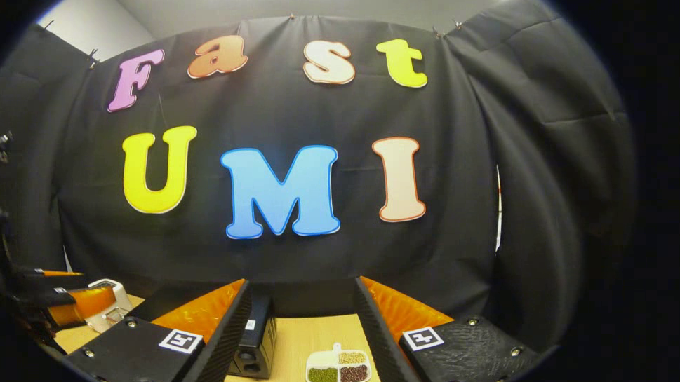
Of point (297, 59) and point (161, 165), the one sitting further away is point (297, 59).
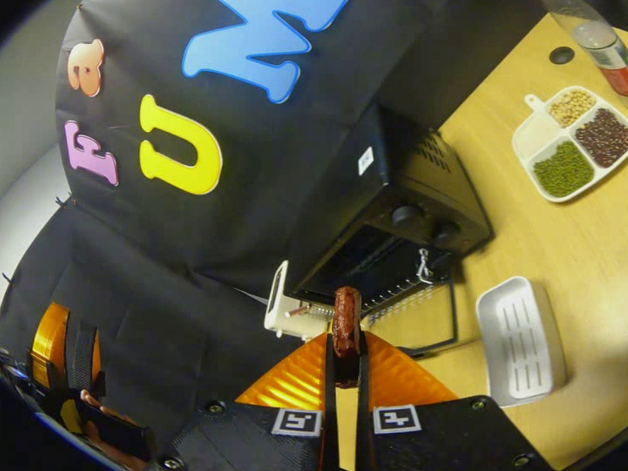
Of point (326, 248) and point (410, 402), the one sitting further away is point (326, 248).
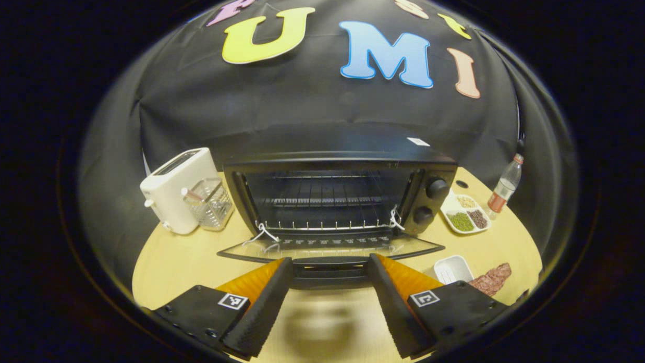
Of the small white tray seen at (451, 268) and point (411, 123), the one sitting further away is point (411, 123).
